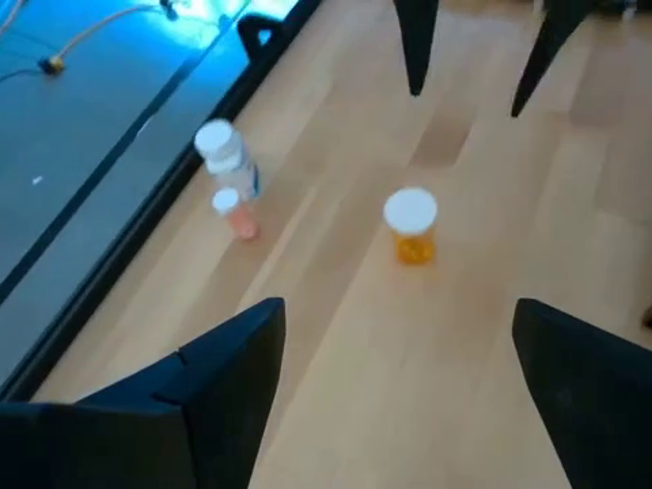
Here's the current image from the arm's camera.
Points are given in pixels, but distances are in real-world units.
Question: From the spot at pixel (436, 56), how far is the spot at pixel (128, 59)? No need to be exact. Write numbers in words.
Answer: Two hundred twenty-seven centimetres

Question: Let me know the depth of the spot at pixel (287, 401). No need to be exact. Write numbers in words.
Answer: Thirty-eight centimetres

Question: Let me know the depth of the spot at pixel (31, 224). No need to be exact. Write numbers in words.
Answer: One hundred eighty-eight centimetres

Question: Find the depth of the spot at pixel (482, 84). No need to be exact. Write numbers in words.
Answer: Fifty-two centimetres

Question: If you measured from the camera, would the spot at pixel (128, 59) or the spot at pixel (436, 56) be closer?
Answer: The spot at pixel (436, 56)

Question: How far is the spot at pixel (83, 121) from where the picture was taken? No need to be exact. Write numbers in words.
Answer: Two hundred seventeen centimetres

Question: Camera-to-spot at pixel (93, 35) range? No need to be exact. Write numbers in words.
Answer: Two hundred fifty-six centimetres

